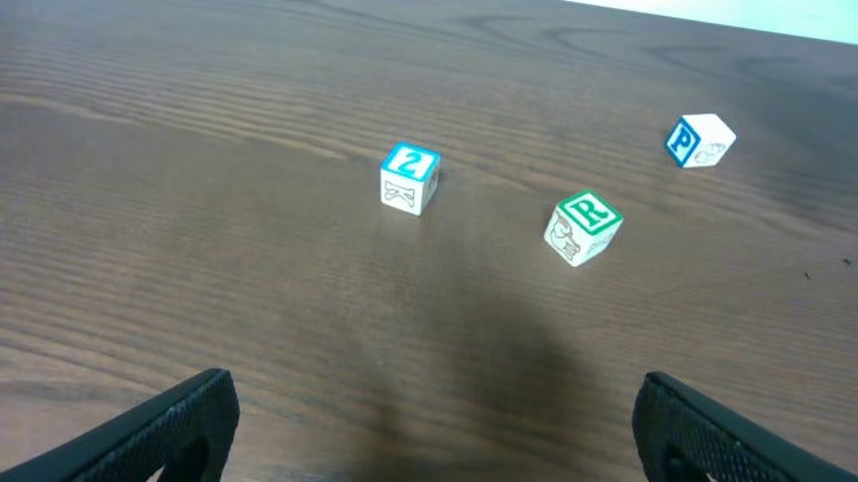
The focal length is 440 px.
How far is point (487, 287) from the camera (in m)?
0.253
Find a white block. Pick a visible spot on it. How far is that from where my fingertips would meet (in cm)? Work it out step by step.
Where the fingertips would meet: at (428, 395), depth ≈ 9.5 cm
White block: at (412, 162), depth ≈ 26.6 cm
Forward = object depth - fingertip depth = 26.6 - 9.5 = 17.1 cm
Right of the fingertips ≈ -1.2 cm
Down from the fingertips ≈ -8.2 cm
Total distance = √(forward² + right² + down²) = √(17.1² + (-1.2)² + (-8.2)²) = 19.0 cm
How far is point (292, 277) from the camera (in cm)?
24.6
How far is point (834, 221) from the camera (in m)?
0.313
